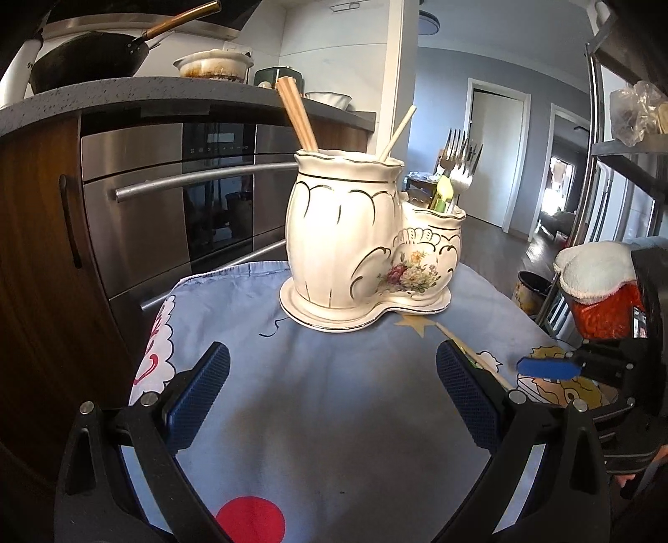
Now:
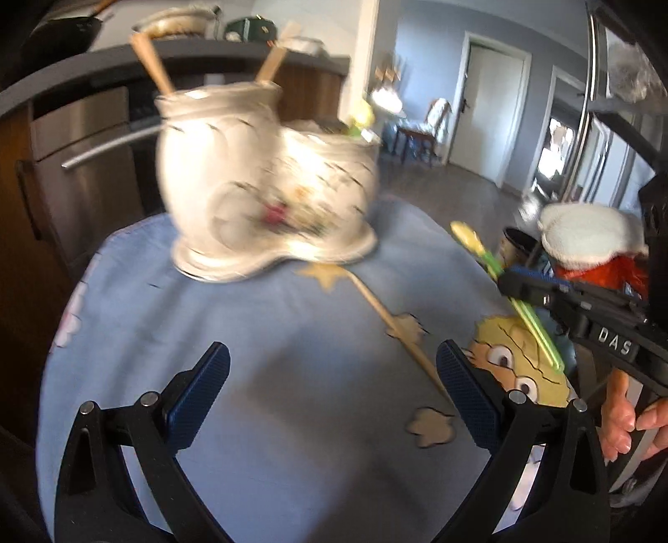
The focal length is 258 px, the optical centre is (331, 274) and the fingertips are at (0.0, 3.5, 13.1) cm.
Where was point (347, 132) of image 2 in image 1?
[433, 203]
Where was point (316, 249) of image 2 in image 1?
[415, 302]
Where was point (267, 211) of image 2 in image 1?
[392, 271]
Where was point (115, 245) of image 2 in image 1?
[196, 289]
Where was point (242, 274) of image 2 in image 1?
[361, 324]
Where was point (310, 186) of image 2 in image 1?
[423, 251]
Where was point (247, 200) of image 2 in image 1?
[384, 262]
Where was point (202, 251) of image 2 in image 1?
[324, 303]
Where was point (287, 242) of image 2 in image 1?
[394, 297]
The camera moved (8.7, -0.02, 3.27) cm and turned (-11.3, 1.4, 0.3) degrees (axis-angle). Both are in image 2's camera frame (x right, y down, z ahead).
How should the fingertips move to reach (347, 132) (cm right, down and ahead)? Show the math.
In image 1: (433, 203)
Lens distortion: too large to triangulate
Depth by eye ≈ 19.5 cm
Right of the camera ≈ 1.4 cm
Down from the camera ≈ -12.0 cm
Offset = (right, down, depth) − fingertips = (1.4, -12.0, 19.5) − (0.0, 3.5, 13.1) = (1.4, -15.5, 6.4) cm
Between the fingers? no
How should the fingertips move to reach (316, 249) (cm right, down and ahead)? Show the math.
In image 1: (415, 302)
Lens distortion: small
With the camera's turn undone = (415, 302) rotated by (11.3, -1.4, -0.3) degrees = (408, 251)
Shift in x = 408 − 316 = 92 px
Pixels from centre = 408 − 331 = 77 px
Depth = (focal length × move right − pixels from centre × move ahead) ÷ shift = (258 × 8.7 − 77 × 3.27) ÷ 92 = (2244.6 − 251.79) ÷ 92 = 1992.81 ÷ 92 = 21.7 cm
Right of the camera = (x − centre x) × depth ÷ focal length = (316 − 331) × 21.7 ÷ 258 = -1.3 cm
Down from the camera = (y − centre y) × depth ÷ focal length = (249 − 274) × 21.7 ÷ 258 = -2.1 cm
Offset = (right, down, depth) − fingertips = (-1.3, -2.1, 21.7) − (0.0, 3.5, 13.1) = (-1.3, -5.6, 8.6) cm
Between the fingers? no
